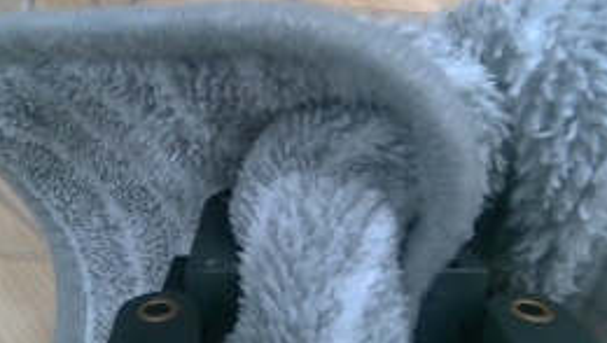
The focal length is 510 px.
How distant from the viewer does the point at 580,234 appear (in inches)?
3.33

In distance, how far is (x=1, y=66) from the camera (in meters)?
0.090

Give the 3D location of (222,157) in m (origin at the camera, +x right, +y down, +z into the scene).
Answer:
(-0.015, -0.003, 0.095)

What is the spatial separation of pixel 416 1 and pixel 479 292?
0.733ft

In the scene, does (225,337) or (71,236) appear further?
(71,236)

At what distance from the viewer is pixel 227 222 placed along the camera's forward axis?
0.088 meters

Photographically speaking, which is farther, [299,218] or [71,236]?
[71,236]

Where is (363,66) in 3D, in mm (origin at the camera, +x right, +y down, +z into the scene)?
(9, -15, 77)

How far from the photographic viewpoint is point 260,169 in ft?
0.268

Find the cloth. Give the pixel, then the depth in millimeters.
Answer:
[218, 138], 93 millimeters

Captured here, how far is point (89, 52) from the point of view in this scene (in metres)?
0.087

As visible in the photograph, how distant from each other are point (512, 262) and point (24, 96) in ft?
0.308

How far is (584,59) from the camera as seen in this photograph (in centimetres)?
8.2

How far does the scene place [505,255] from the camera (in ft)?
0.296

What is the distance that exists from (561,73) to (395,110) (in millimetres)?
28

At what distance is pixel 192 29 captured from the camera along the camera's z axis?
0.082 m
